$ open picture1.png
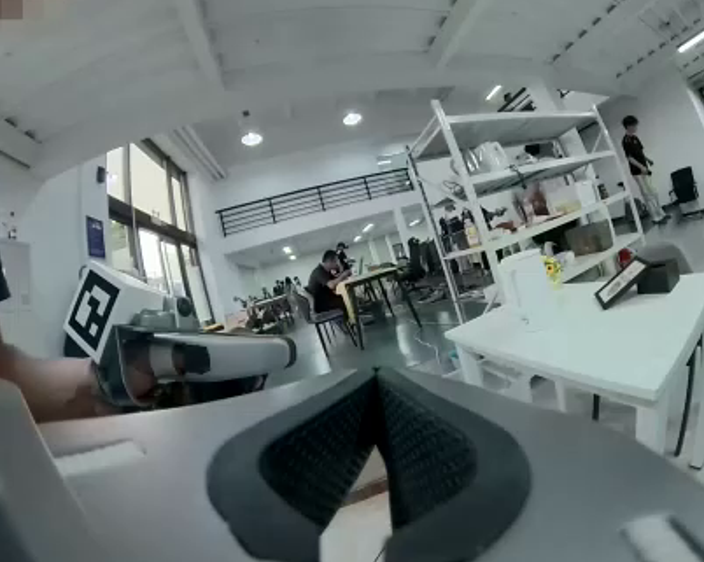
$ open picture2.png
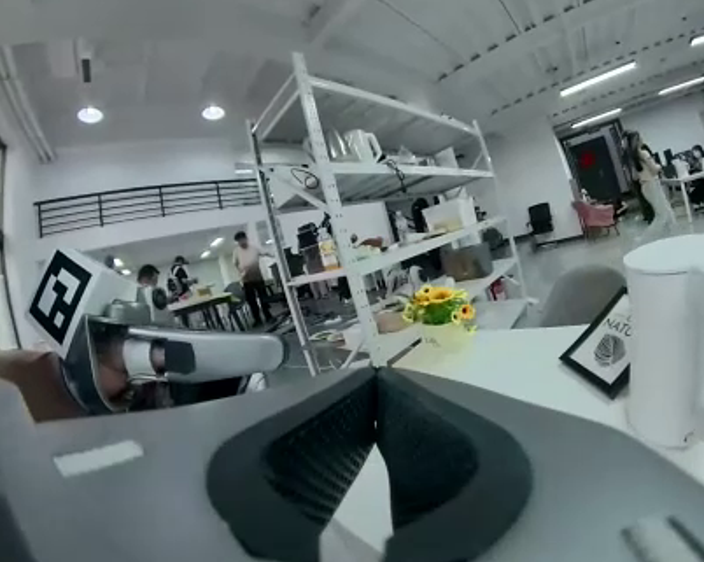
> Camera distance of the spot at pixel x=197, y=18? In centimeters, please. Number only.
104
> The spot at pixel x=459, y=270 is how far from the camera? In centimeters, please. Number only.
188
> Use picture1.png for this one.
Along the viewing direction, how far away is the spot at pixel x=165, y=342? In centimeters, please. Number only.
19
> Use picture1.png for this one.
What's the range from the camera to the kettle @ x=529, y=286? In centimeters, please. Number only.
71
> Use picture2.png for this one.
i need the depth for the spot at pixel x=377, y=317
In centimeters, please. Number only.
128
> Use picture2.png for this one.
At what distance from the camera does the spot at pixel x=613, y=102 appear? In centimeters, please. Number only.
286
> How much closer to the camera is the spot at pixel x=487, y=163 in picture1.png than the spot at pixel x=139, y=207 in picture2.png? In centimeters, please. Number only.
303
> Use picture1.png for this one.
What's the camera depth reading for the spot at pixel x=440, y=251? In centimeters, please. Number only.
196
